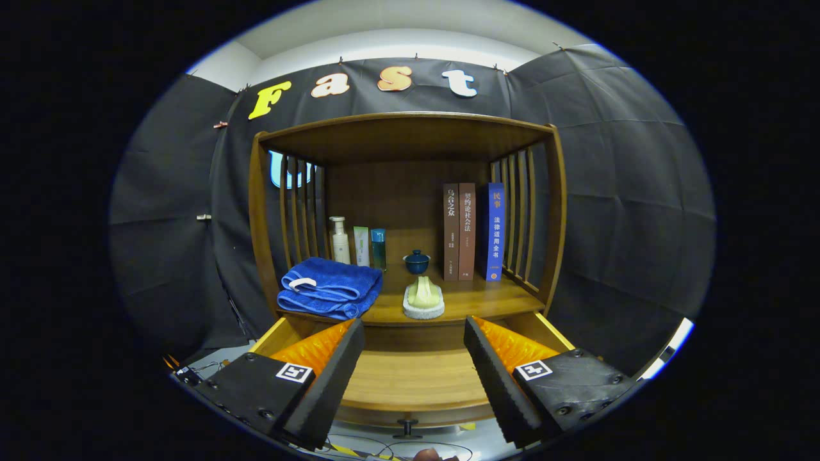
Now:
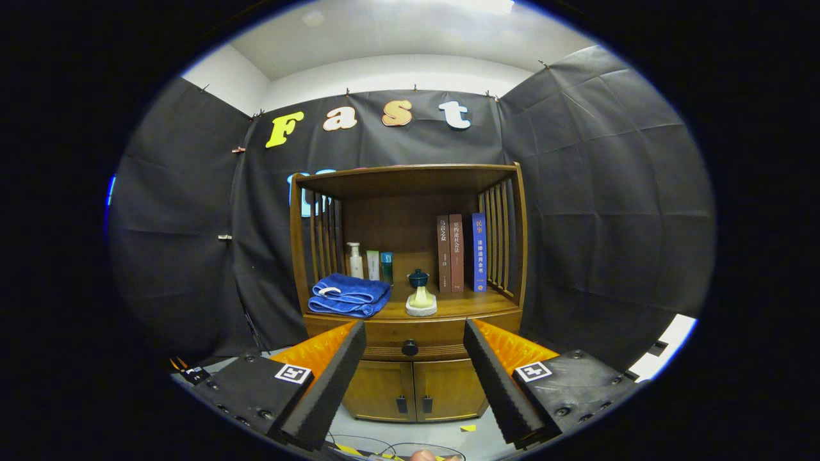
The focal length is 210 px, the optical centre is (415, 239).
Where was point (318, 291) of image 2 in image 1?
[288, 283]
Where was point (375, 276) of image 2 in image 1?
[364, 260]
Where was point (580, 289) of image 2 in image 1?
[593, 279]
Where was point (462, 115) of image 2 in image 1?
[468, 84]
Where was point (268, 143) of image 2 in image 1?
[251, 115]
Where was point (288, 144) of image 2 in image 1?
[272, 114]
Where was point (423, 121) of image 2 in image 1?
[424, 87]
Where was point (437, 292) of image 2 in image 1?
[441, 282]
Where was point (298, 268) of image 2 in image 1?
[261, 254]
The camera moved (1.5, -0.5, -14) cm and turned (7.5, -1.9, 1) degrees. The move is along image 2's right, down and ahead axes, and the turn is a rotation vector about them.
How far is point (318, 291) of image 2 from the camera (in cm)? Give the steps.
Same point in image 1: (288, 283)
Lens distortion: too large to triangulate
Depth by eye ≈ 47.7 cm
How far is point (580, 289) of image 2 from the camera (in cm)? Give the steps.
Same point in image 1: (593, 279)
Lens distortion: too large to triangulate
Depth by eye ≈ 70.4 cm
